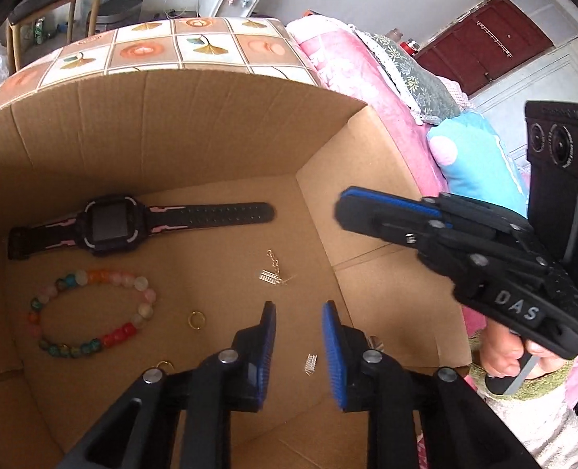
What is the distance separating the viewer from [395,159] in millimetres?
156

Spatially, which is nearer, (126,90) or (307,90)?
(126,90)

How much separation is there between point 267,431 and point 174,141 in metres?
0.217

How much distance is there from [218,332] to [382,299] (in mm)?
129

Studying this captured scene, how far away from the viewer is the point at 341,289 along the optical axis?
0.731 feet

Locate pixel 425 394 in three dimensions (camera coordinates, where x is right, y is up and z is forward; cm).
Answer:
(4.3, -5.0, 5.7)

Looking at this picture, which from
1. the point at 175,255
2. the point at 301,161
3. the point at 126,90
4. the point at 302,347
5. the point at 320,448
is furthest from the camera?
the point at 301,161

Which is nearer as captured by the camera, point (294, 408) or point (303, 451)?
point (303, 451)

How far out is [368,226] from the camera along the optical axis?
11.1 cm

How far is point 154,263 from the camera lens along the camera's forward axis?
0.511 feet

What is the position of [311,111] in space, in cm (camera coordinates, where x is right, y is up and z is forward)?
(1.5, 8.5, 15.7)

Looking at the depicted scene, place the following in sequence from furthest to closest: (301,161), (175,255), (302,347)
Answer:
(301,161) > (302,347) > (175,255)

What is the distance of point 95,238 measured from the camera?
12.9cm

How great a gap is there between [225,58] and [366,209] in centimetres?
30.9

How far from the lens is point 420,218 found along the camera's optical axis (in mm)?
101

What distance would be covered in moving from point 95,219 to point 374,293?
22.0 centimetres

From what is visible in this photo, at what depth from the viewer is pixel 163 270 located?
0.518ft

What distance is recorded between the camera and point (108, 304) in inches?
5.09

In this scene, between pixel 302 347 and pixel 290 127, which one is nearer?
pixel 290 127

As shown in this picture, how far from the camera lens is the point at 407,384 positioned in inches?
2.26

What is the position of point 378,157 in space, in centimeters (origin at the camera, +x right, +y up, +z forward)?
(6.4, 5.6, 16.6)

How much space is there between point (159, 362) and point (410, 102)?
60.0 cm
